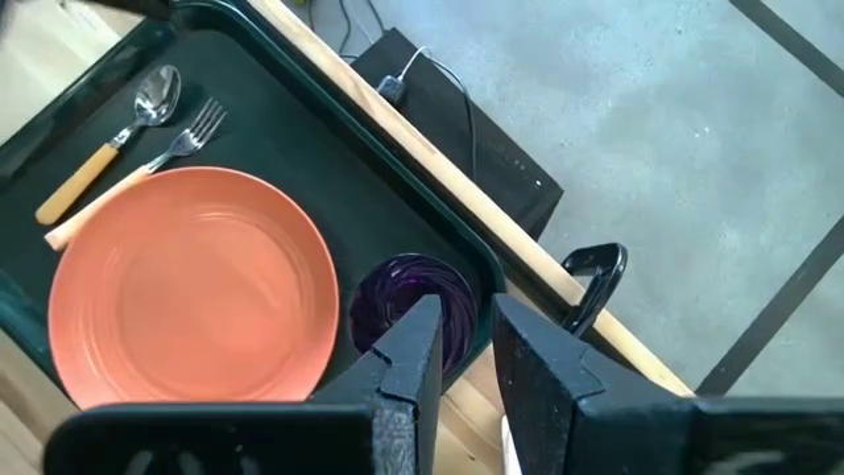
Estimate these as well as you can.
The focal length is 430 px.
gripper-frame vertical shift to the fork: 0.5 centimetres up.
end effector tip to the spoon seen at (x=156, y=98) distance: 43.7 centimetres.
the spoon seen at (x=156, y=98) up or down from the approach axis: Up.
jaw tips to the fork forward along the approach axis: 33.1 centimetres.
